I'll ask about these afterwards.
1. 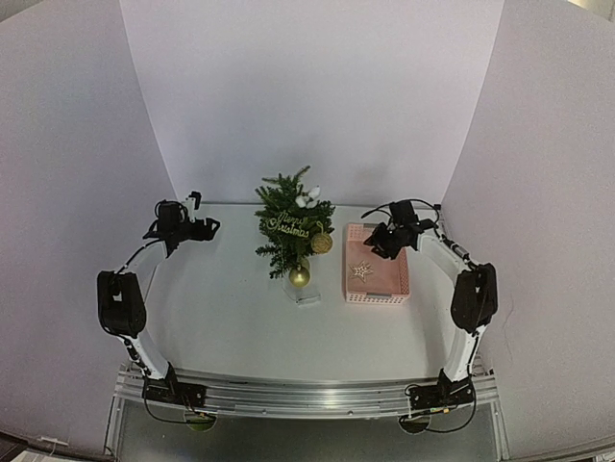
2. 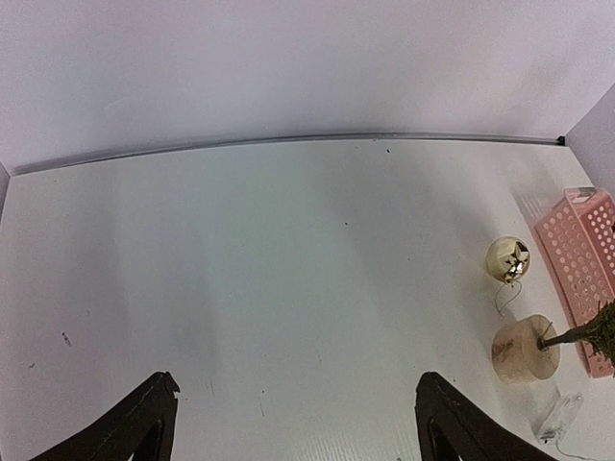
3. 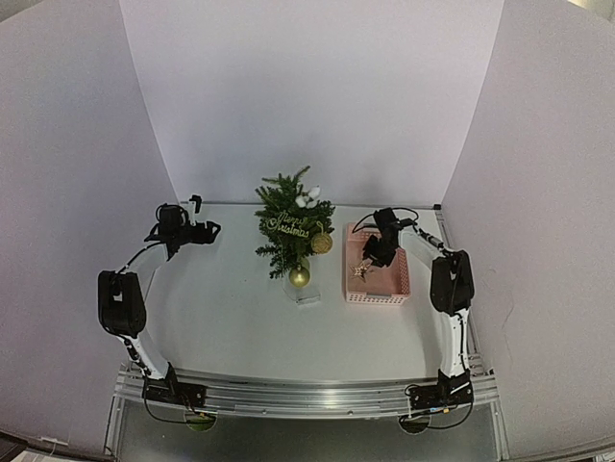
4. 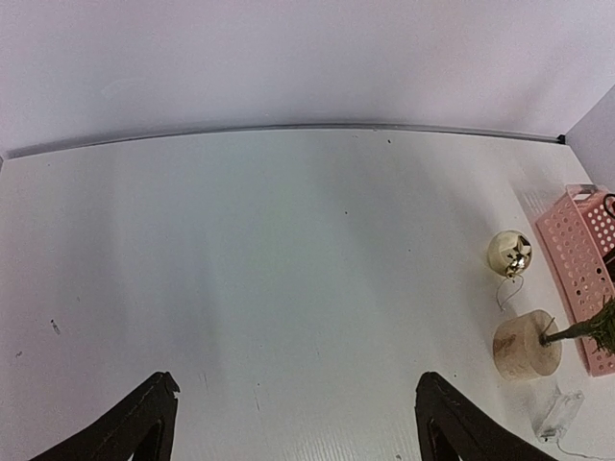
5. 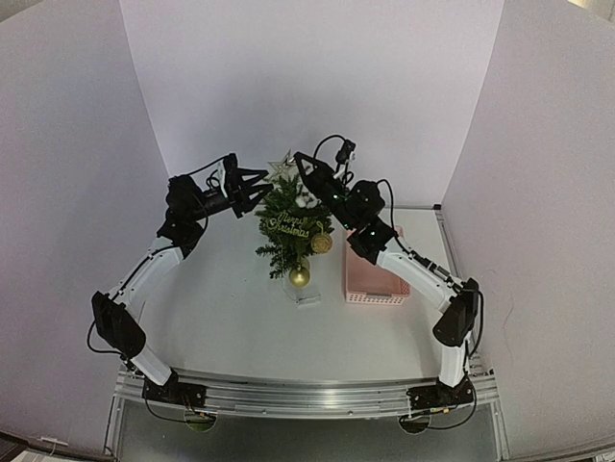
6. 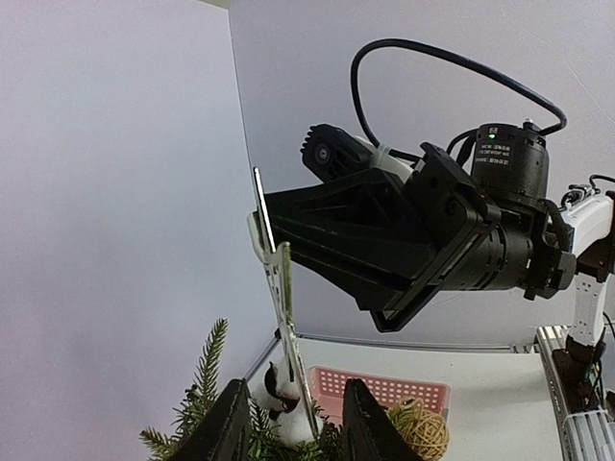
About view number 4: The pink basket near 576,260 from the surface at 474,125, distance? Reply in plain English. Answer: Roughly 30 centimeters.
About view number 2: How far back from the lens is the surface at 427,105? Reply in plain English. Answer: It's roughly 43 centimeters from the lens.
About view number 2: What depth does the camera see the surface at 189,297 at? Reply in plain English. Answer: Depth: 28 centimeters.
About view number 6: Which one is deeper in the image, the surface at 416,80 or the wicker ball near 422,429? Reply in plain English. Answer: That would be the surface at 416,80.
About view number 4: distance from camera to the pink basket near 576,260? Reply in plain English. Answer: Estimated at 35 centimeters.
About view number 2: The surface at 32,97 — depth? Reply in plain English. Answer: Approximately 23 centimeters.
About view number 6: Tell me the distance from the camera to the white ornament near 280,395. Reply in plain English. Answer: 22 centimeters from the camera.
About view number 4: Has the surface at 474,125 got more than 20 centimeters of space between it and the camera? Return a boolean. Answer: true
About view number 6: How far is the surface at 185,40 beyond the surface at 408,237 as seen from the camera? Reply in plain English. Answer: I'd say 44 centimeters.
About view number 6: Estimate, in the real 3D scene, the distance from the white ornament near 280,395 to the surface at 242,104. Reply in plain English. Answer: Estimated: 72 centimeters.
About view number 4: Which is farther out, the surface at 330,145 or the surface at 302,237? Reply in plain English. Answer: Looks like the surface at 330,145.
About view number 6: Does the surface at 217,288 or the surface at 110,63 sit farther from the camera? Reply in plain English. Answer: The surface at 217,288 is more distant.
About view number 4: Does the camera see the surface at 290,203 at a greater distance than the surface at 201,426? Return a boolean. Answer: true
